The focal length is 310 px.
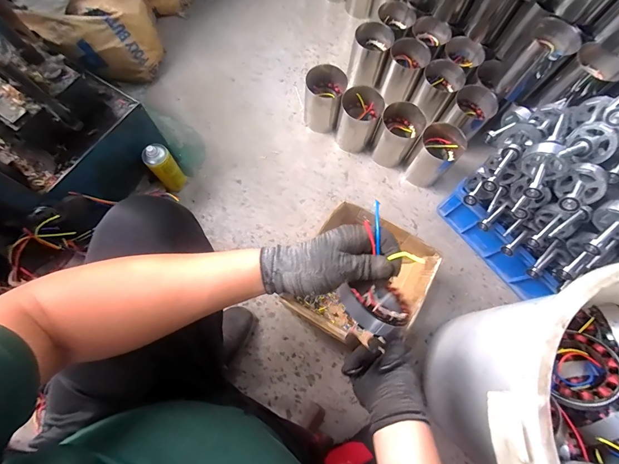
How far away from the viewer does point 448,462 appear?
742mm

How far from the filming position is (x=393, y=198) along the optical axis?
3.143 ft

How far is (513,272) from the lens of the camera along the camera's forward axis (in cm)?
81.5

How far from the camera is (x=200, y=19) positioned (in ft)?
3.613

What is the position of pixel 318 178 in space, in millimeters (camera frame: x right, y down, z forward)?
(28, -166, 958)

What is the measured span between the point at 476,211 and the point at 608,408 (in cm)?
47.0

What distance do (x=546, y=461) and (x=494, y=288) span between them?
2.024ft

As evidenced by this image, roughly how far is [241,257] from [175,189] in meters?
0.643

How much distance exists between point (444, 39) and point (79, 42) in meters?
1.068

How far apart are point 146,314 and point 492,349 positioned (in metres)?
0.524

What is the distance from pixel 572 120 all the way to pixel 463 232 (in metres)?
0.355

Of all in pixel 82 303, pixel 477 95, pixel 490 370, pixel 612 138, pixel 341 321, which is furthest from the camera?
pixel 477 95

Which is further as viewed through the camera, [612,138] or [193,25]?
[193,25]

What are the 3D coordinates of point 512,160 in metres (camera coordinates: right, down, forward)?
(0.435, -0.152, 0.664)

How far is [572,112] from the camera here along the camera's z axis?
673 mm

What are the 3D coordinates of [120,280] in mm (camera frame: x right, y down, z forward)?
(-192, 49, 314)

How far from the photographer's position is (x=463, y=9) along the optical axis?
36.74 inches

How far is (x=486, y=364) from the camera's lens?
511 millimetres

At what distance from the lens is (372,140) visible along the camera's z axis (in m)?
0.956

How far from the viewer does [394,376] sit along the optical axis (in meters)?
0.423

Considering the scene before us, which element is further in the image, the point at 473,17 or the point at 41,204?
the point at 473,17

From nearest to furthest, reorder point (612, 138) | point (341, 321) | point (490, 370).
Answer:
1. point (490, 370)
2. point (612, 138)
3. point (341, 321)
